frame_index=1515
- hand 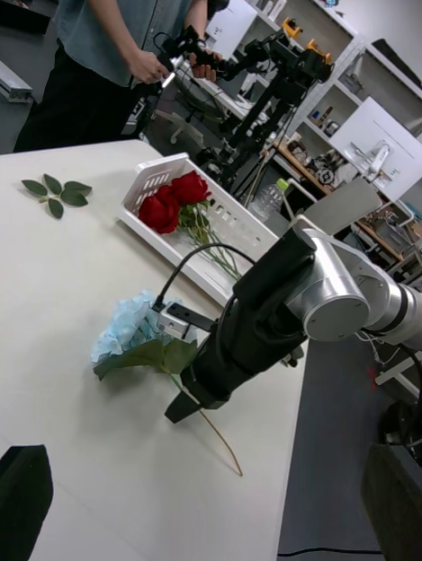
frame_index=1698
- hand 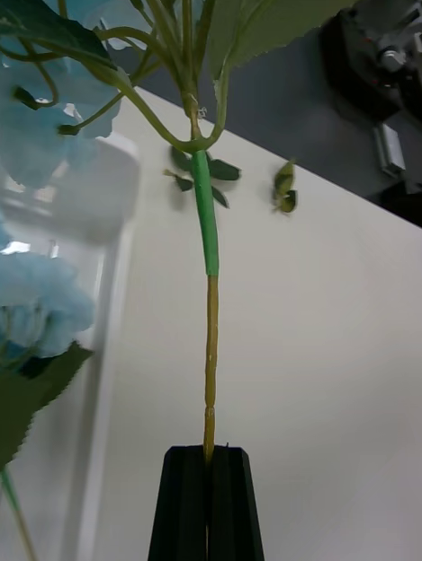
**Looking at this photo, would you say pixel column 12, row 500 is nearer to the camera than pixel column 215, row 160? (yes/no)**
yes

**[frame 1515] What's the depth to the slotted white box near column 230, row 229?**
~90.3 cm

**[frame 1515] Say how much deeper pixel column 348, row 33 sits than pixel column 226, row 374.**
~410.7 cm

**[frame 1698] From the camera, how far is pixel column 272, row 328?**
~49.5 cm

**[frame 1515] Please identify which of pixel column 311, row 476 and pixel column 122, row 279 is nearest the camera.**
pixel column 122, row 279

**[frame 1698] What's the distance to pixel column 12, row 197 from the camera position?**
~32.4 cm

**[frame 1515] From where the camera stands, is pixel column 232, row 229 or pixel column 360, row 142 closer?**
pixel column 232, row 229

